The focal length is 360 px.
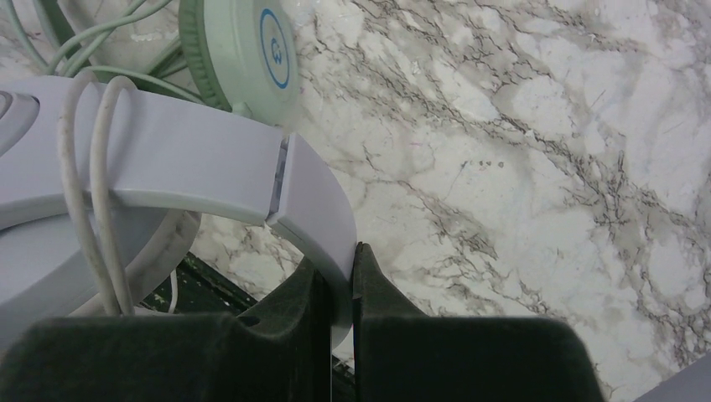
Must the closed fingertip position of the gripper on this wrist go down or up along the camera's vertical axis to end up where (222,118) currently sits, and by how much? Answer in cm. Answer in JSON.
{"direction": "up", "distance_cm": 4.0}

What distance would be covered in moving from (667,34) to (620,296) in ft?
0.879

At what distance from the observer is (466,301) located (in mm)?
396

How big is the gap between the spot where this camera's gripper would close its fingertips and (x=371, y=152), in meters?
0.198

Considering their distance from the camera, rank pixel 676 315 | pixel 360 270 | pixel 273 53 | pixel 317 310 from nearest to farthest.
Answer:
1. pixel 317 310
2. pixel 360 270
3. pixel 273 53
4. pixel 676 315

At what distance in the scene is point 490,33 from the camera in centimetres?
30.4

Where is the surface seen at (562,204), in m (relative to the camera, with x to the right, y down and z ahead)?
(0.204, 0.002, 0.361)

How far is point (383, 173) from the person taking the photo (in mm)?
343

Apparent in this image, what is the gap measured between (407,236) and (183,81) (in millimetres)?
248

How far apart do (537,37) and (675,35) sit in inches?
4.72

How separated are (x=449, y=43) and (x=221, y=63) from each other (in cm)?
19.1

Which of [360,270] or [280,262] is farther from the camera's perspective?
[280,262]

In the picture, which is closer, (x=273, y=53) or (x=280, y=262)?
(x=273, y=53)

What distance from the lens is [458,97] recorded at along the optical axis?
12.64 inches

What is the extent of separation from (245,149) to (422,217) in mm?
287

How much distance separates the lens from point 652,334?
0.423 metres

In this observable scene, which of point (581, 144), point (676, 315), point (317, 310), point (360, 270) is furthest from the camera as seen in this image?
point (676, 315)

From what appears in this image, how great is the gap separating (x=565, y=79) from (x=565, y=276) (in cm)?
20.6

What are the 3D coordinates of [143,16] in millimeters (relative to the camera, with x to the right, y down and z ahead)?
(-157, -138, 265)

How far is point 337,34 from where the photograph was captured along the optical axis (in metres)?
0.300

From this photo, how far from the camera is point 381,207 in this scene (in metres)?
0.355

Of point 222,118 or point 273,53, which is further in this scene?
point 273,53

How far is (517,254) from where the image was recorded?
14.89 inches

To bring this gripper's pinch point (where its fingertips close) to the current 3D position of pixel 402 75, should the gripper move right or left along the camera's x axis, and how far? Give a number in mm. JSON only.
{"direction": "right", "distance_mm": 44}

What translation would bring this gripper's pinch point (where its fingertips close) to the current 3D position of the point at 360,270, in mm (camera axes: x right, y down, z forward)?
(6, 1, -42)

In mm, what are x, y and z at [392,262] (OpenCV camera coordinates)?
(36, 62, 376)

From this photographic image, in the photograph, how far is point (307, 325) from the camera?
6.8 cm
